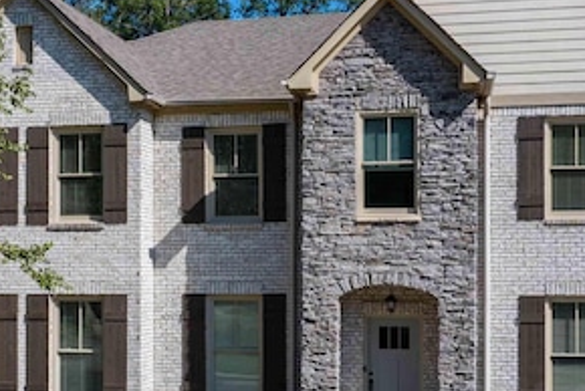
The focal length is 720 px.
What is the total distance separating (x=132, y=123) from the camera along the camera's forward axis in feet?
43.2

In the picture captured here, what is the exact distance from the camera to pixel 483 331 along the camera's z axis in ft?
39.4

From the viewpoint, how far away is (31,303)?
13.1 meters

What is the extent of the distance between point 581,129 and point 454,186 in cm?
288

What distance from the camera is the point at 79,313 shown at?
1312 centimetres

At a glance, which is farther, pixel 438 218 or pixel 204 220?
pixel 204 220

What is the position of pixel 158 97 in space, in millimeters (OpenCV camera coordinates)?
(-2415, -1731, 13247)

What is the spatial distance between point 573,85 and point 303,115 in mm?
4613

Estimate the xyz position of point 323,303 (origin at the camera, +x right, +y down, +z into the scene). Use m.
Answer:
(0.50, 1.73, 11.33)

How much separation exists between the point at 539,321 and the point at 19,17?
1085cm

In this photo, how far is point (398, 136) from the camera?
11.7 meters

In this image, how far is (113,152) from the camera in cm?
1313

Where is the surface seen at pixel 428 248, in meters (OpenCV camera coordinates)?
(2.11, 0.84, 11.09)

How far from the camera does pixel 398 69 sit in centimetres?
1157

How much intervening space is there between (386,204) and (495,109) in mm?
2677

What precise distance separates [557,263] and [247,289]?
5354 mm

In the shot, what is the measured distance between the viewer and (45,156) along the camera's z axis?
13409 millimetres

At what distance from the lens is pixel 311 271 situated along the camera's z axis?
11.4 metres

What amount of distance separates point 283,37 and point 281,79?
256cm
